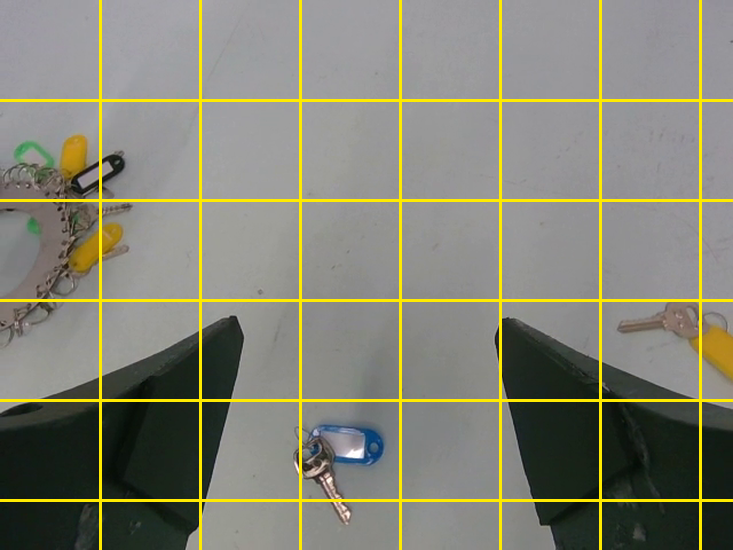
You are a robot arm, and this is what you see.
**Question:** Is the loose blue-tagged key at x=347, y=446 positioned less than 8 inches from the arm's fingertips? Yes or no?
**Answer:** yes

